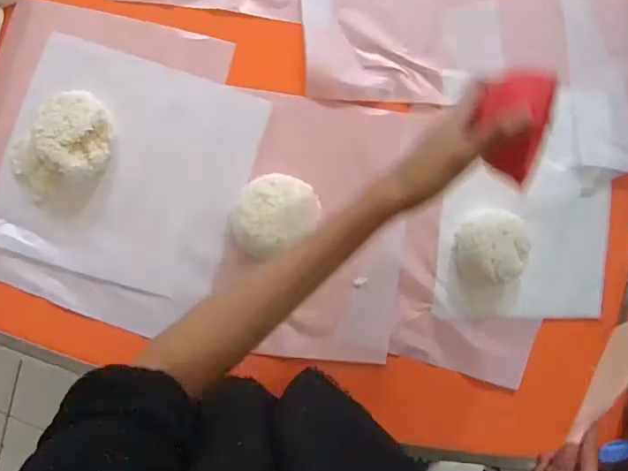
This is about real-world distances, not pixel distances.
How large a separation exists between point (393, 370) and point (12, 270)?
1.379 feet

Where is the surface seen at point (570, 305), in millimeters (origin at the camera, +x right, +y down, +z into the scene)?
(326, 95, 629)

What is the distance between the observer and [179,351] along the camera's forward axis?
14.15 inches

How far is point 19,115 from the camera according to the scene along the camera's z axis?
0.49 meters

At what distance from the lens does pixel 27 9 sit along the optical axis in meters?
0.48

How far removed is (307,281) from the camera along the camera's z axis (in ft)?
1.27

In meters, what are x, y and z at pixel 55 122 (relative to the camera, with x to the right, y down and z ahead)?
(-0.238, -0.102, 0.455)

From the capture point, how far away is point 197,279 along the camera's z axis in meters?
0.55

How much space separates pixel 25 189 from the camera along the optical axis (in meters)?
0.49

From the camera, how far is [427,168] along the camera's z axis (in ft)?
1.26

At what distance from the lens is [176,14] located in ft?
1.71

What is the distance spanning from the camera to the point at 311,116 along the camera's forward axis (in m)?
0.56

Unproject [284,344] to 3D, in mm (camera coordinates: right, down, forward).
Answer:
(-28, 113, 554)
